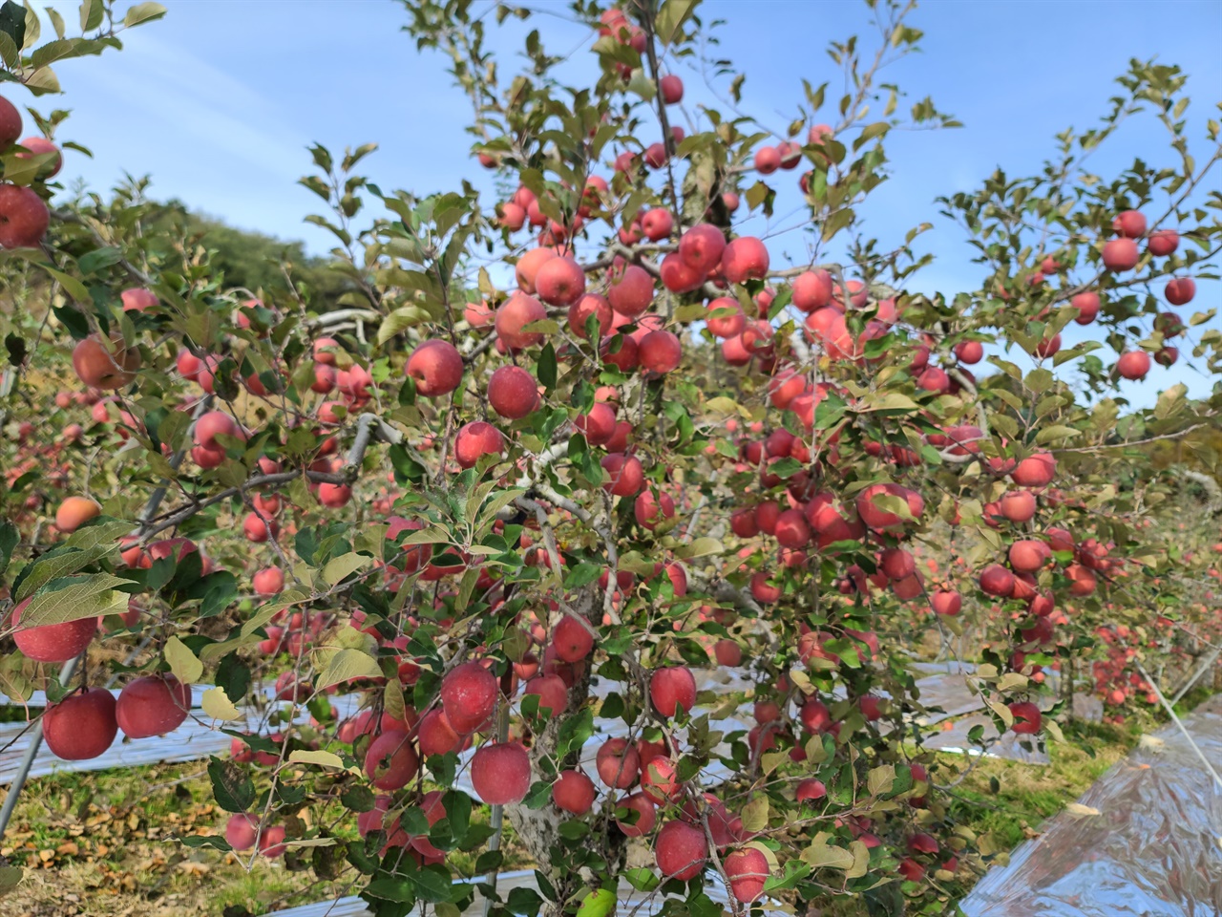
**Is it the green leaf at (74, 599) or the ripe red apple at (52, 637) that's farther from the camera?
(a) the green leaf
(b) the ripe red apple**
(b)

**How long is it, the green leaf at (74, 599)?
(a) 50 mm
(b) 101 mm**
(b)

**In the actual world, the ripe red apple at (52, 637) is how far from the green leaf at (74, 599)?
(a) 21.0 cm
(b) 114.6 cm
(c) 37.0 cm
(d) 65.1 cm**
(a)

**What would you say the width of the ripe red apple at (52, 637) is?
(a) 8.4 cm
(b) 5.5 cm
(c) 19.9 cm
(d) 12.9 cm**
(a)

